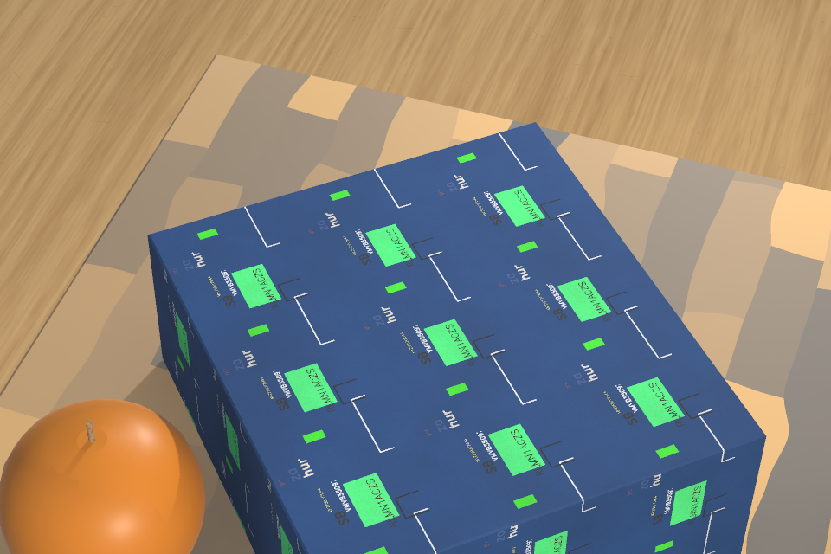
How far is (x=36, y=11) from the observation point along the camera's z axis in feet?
7.240

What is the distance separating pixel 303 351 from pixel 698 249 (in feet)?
0.772

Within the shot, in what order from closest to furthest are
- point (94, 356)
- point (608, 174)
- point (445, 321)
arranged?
point (445, 321)
point (94, 356)
point (608, 174)

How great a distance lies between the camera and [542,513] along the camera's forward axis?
704 mm

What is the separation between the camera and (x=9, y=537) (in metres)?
0.735

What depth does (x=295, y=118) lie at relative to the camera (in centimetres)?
97.1

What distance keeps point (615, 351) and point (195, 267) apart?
172 mm

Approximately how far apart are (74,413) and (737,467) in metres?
0.253

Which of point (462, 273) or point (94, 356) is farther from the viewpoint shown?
point (94, 356)

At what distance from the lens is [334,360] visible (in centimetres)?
75.4

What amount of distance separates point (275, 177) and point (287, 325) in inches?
7.35

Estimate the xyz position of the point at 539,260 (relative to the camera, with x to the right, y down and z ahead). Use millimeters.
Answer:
(50, -7, 794)

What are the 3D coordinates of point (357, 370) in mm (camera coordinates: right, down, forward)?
(-22, 36, 751)

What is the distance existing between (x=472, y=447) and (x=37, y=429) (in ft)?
0.543

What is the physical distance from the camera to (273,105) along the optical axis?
0.977 metres

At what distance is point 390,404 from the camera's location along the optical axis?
73.9 centimetres

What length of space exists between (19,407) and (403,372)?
7.39 inches

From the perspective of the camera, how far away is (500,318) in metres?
0.771

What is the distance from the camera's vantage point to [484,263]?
792 mm

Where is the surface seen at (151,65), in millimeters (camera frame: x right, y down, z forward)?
(-290, -232, 2143)

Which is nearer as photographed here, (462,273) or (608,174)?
(462,273)

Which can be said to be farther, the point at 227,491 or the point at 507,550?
the point at 227,491

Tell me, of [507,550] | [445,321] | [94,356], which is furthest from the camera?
[94,356]
